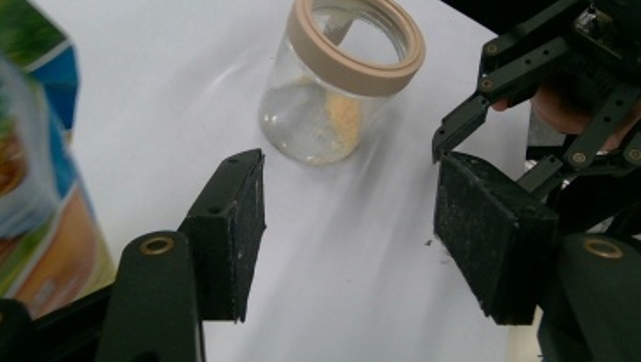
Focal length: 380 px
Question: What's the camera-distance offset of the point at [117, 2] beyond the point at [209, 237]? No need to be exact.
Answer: Around 0.20 m

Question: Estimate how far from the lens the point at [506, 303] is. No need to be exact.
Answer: Around 0.08 m

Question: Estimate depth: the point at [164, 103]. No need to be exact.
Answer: Around 0.25 m

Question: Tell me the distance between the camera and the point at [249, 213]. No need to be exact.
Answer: Around 0.09 m

